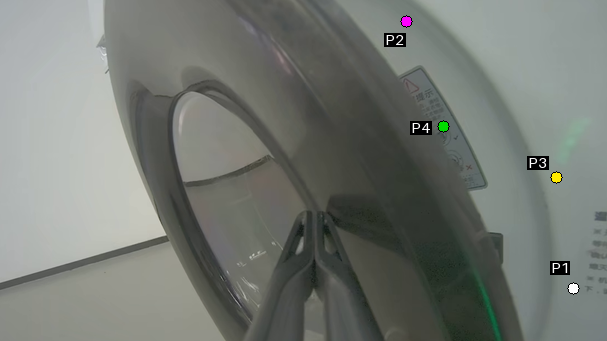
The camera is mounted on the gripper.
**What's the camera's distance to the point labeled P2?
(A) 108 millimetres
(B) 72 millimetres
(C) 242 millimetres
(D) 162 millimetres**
D

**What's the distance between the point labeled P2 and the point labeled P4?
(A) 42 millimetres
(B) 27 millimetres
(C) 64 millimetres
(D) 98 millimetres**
C

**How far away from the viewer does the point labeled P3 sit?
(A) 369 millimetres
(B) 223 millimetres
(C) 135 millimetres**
C

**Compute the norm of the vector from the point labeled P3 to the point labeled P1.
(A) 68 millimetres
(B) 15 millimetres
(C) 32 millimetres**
A

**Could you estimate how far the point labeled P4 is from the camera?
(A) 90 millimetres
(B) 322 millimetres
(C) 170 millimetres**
C

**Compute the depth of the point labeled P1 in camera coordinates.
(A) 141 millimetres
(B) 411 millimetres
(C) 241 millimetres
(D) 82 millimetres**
A

